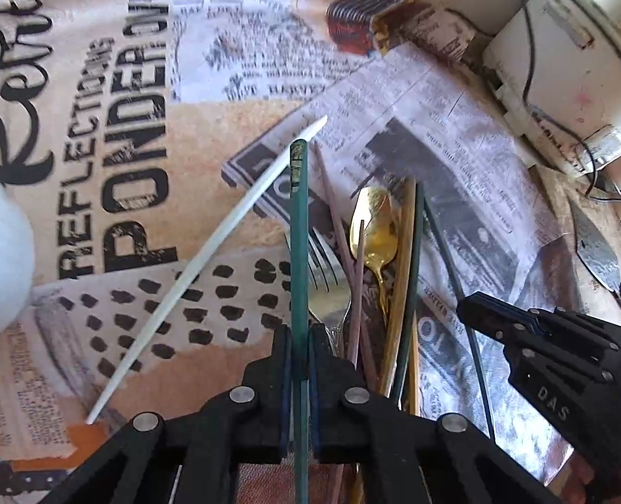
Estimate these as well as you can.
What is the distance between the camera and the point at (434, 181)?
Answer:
approximately 23 cm
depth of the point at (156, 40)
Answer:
approximately 19 cm
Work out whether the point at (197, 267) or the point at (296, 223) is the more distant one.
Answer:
the point at (197, 267)
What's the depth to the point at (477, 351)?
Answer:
approximately 19 cm
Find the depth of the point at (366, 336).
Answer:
approximately 17 cm
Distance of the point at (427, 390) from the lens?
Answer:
approximately 17 cm
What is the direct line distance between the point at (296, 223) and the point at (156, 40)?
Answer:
approximately 21 cm
